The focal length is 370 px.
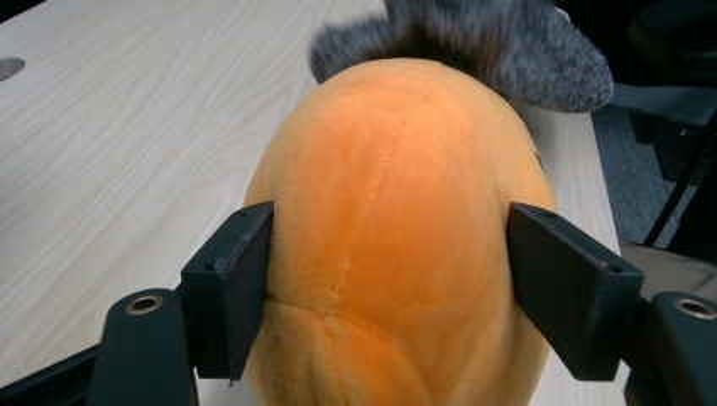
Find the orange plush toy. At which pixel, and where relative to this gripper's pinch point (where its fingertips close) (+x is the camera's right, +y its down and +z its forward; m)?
[398, 220], offset (-0.001, -0.004, -0.035)

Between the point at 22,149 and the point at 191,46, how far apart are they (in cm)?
16.8

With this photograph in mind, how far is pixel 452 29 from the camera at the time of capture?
0.144 m

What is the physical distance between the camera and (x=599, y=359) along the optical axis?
0.068 m

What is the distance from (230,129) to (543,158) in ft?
0.731

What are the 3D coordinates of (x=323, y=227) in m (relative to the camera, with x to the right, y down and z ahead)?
(-0.008, 0.005, 0.082)

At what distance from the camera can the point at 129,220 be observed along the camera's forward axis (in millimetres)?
220

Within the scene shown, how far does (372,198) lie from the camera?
0.263ft

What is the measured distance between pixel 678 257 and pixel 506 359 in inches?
13.73

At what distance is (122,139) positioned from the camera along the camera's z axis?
0.268 m

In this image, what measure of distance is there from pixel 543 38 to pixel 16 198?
1.065ft

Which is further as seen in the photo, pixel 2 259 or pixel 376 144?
pixel 2 259

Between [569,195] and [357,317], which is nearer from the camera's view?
[357,317]

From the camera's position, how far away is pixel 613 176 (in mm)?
1115

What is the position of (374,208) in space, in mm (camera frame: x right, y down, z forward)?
(3, 1, 80)

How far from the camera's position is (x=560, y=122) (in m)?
0.269

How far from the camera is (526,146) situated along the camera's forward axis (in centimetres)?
11.0

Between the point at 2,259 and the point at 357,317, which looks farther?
the point at 2,259
